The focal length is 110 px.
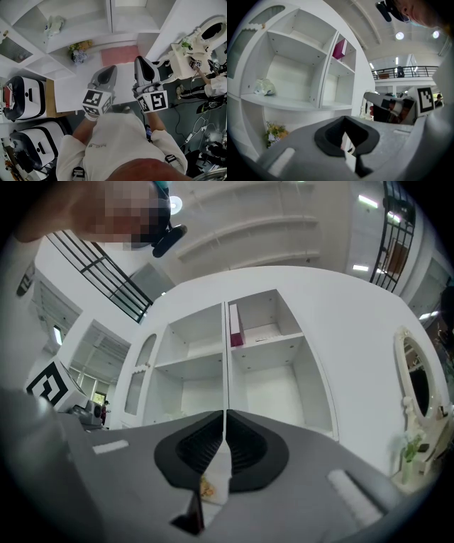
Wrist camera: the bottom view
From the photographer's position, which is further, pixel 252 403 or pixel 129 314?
pixel 129 314

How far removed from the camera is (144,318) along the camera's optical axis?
6.148 ft

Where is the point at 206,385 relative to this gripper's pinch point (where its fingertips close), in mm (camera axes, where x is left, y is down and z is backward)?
(106, 115, -521)

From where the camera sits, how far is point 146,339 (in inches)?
27.62

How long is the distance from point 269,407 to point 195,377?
438 mm

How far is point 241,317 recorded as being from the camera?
0.627m

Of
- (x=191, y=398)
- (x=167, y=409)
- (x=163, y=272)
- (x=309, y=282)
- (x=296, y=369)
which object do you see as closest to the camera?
(x=296, y=369)

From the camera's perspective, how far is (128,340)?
151.6cm

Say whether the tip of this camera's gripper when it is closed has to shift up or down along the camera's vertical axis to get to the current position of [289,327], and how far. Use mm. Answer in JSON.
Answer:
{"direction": "up", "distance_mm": 191}

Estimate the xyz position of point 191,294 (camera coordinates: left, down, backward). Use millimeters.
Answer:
(484, -909, -1374)

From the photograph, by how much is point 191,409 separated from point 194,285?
71.29 inches

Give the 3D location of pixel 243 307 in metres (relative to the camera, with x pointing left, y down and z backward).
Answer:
(-0.105, -0.280, -0.567)

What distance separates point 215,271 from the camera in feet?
10.465

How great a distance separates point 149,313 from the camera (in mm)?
1836

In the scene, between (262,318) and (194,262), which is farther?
(194,262)

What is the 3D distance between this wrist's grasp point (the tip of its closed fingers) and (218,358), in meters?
0.341

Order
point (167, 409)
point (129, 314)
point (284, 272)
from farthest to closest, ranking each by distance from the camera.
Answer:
1. point (129, 314)
2. point (284, 272)
3. point (167, 409)

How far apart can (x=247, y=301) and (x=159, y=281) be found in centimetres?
390.3

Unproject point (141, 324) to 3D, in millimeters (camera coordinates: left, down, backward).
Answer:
(1638, -647, -1753)

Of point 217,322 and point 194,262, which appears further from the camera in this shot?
point 194,262

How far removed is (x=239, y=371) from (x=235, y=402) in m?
0.165

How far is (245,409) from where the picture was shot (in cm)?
42.3

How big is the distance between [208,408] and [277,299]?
696mm

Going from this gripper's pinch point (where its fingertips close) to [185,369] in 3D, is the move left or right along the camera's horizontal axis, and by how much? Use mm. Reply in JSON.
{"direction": "left", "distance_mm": 201}

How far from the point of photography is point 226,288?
107.7cm

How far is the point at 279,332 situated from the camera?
2.015 feet

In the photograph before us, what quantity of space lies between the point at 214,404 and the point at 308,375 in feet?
1.529
